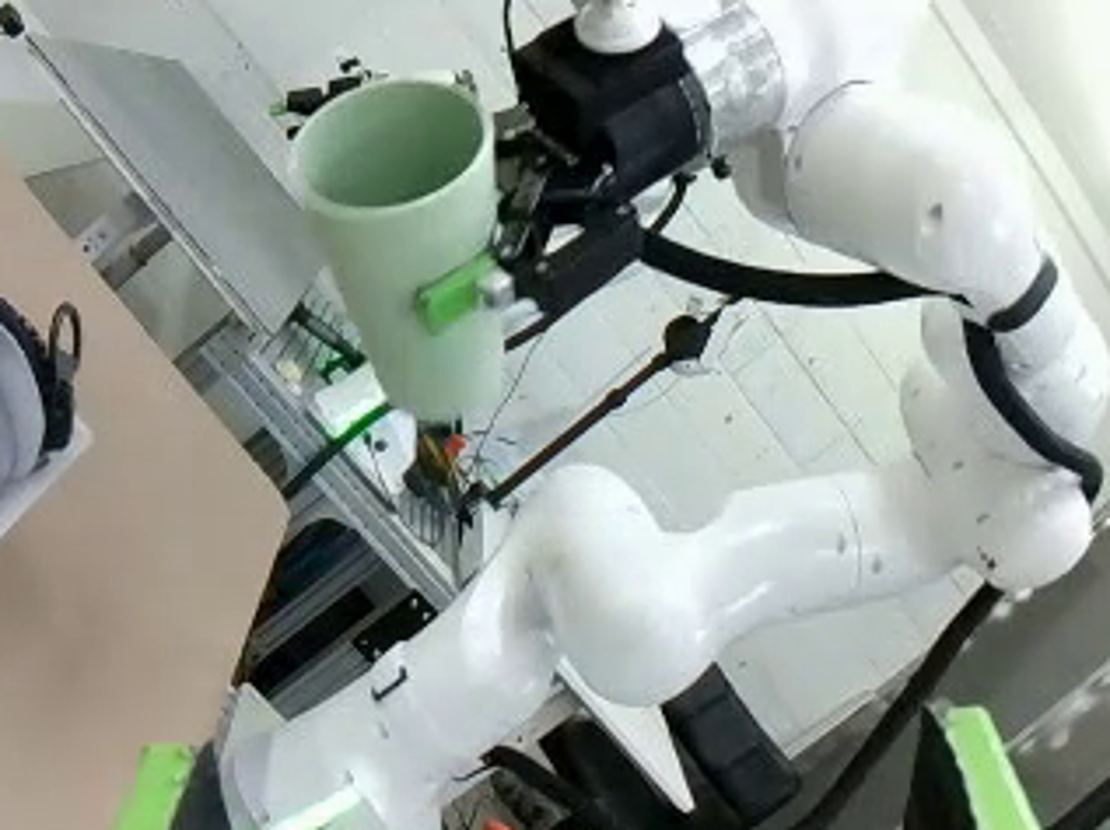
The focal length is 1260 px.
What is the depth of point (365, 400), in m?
2.079
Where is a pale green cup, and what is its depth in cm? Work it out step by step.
Location: (397, 159)
Endpoints: (326, 257), (483, 247)
Size in the image = √((483 − 326)² + (257 − 247)²) = 157 px
Real size ≈ 6.4 cm
Distance from the camera = focal length × real size / size in the image = 1260 × 6.4 / 157 = 51.4 cm
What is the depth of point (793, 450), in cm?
376.1
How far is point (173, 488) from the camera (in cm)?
90.7
